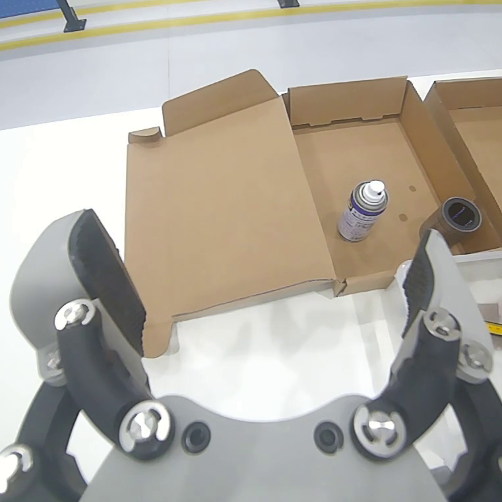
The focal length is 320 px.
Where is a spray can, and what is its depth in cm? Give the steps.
Location: (360, 212)
Opposite edges: (350, 200), (377, 220)
Size in the image = √((377 − 350)² + (220 − 200)²) = 34 px
True size ≈ 4.2 cm
Distance = focal length × true size / size in the image = 320 × 4.2 / 34 = 39.5 cm
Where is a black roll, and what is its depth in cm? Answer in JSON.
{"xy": [460, 217], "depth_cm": 41.0}
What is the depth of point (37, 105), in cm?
168.3
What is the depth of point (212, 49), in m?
1.90
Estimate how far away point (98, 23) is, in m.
2.04
